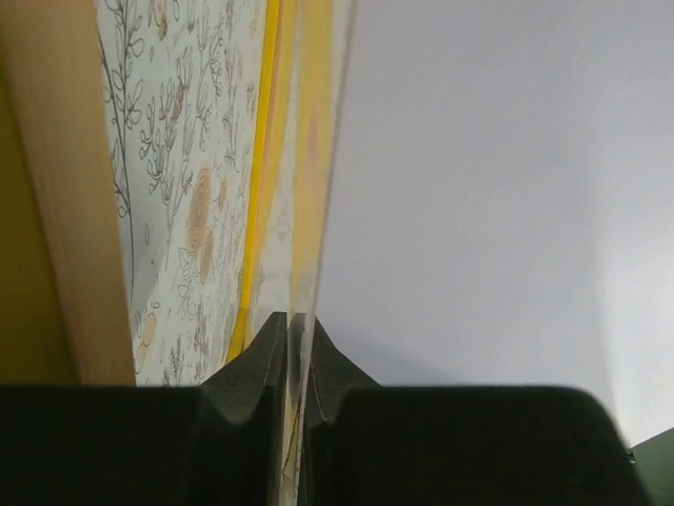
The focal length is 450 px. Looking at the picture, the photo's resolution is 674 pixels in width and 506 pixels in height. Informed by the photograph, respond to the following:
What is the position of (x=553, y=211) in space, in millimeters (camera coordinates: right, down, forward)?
(236, -46, 516)

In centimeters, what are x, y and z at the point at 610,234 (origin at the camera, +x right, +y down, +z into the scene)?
(31.1, -2.1, 54.0)

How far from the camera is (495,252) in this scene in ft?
1.90

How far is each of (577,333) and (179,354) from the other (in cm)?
68.8

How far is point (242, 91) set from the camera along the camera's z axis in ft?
0.84

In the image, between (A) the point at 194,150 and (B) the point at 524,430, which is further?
(A) the point at 194,150

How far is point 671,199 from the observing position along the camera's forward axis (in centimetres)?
49.2

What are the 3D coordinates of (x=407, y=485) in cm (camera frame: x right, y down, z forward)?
(0.5, 1.5, 3.0)

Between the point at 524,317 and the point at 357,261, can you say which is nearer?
the point at 357,261

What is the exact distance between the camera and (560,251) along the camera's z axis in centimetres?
56.8

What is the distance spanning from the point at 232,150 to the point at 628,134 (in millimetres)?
375

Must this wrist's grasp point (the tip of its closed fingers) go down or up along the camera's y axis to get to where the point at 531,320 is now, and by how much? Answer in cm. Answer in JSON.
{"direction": "down", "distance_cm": 8.2}

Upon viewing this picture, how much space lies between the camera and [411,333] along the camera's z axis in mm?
760

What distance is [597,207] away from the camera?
50.8cm

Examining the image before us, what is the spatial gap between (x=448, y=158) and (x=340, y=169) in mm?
110

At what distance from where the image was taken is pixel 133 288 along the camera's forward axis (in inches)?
4.73

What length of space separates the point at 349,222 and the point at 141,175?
447 mm

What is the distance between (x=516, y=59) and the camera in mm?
383

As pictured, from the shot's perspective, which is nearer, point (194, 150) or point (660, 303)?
point (194, 150)

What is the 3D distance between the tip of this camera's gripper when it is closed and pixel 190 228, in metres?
0.06

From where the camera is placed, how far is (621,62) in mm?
381

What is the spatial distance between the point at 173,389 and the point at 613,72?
1.492 feet

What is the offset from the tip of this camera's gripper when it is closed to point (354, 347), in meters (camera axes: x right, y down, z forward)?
(0.044, 0.149, 0.671)

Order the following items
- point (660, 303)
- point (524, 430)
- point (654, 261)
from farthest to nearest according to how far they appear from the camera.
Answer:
point (660, 303) > point (654, 261) > point (524, 430)

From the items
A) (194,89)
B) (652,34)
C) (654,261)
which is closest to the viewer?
(194,89)

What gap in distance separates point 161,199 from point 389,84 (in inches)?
12.55

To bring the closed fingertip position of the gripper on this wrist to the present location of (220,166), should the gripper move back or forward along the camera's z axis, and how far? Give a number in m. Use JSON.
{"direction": "forward", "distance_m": 0.075}
